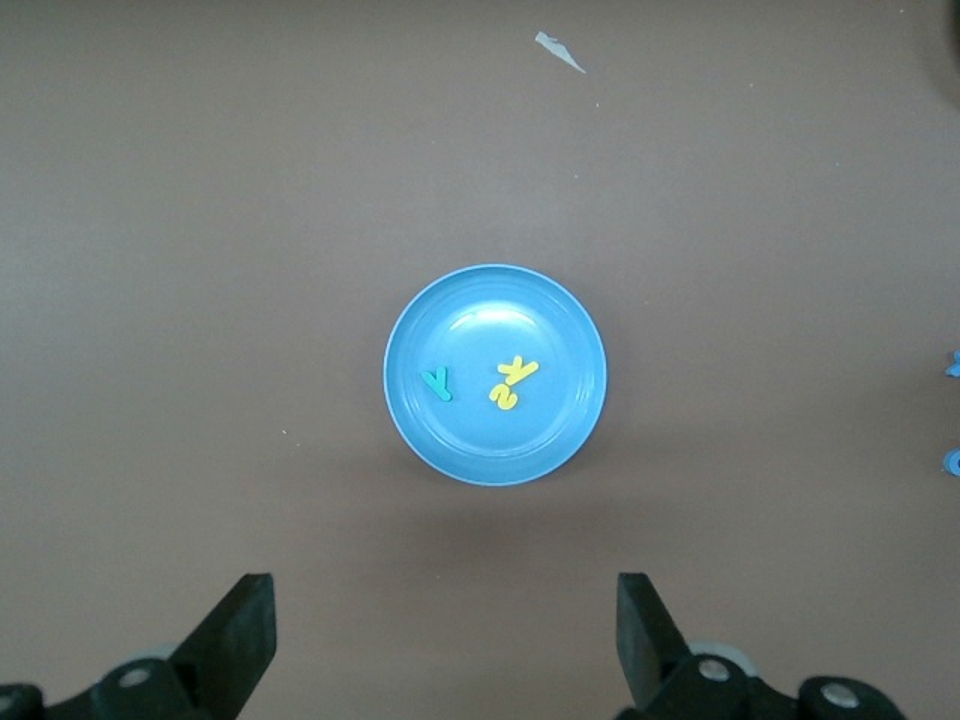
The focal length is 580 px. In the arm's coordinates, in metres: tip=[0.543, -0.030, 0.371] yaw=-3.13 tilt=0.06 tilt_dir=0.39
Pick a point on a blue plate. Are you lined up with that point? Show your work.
Blue plate: at (495, 360)
Where the gripper would land: (497, 389)
Offset right in the image ≈ -0.001 m
Offset up in the image ≈ 0.027 m
Image right, in the arm's axes = (cos(yaw), sin(yaw)) = (cos(-3.13), sin(-3.13)) = (-1.000, -0.012)
Image up, in the arm's axes = (-sin(yaw), cos(yaw)) = (0.012, -1.000)
Move = offset right · image right + offset up · image up = -0.001 · (-1.000, -0.012) + 0.027 · (0.012, -1.000) = (0.001, -0.027) m
New position = tip + move = (0.543, -0.030) + (0.001, -0.027) = (0.544, -0.057) m
Distance to move = √(0.001² + (-0.027)²) = 0.027 m
Lined up (within 0.02 m)? 0.027 ≥ 0.02, so no
